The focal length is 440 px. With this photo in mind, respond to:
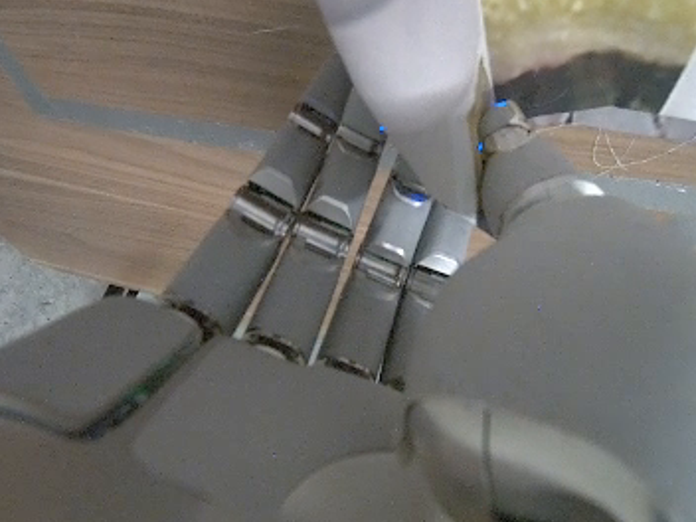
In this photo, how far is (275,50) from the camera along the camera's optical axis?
0.226 m

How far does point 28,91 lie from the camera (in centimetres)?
31.8

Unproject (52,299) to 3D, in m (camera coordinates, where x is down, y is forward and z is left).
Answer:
(0.048, 0.625, 0.395)

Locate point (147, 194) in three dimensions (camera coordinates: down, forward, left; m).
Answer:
(-0.050, 0.372, 0.162)

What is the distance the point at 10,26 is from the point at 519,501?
349 millimetres

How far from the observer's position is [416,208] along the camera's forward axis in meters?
0.123

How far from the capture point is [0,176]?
429 mm

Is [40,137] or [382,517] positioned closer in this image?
[382,517]

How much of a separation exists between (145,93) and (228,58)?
0.074 m

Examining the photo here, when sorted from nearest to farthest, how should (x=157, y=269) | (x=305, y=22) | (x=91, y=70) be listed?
(x=305, y=22) → (x=91, y=70) → (x=157, y=269)

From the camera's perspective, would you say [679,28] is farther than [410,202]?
Yes

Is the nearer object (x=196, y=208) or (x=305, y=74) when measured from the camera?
(x=305, y=74)

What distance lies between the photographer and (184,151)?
312 millimetres

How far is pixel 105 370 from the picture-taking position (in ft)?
0.218

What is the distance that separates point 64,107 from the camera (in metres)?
0.319

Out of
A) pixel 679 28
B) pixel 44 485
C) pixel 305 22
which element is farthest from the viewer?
pixel 305 22

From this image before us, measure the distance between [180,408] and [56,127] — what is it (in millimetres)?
350

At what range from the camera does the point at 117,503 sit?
0.177 feet

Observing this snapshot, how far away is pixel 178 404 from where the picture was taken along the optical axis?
0.067 meters

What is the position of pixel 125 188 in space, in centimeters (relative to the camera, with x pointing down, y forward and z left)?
(-5.5, 37.5, 18.0)

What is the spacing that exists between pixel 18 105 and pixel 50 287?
0.354m

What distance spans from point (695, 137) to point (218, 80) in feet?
0.778

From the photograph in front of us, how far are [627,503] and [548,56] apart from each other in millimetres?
165
